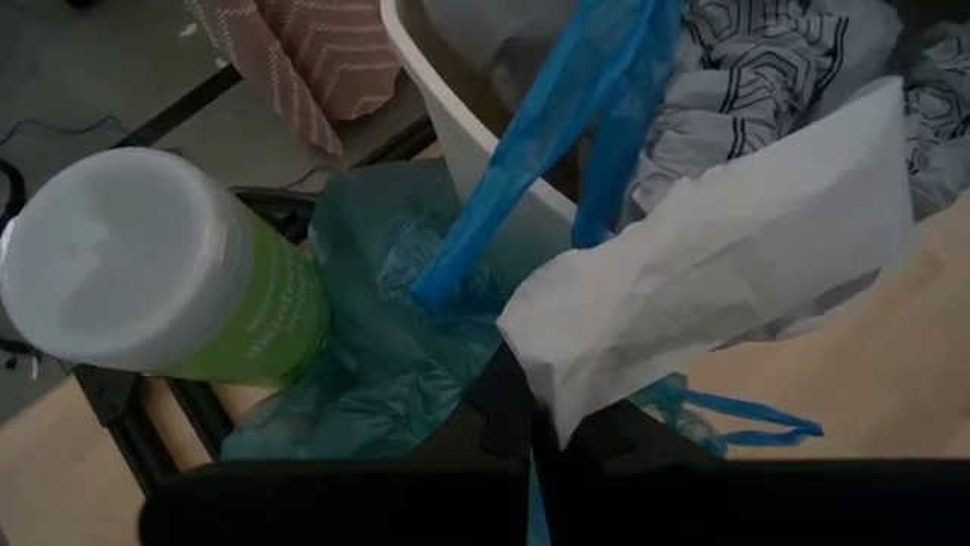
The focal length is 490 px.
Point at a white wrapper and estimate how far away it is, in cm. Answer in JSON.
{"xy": [713, 264], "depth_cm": 7.7}
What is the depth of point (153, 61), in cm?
140.0
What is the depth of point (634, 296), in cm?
7.9
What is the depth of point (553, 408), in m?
0.08
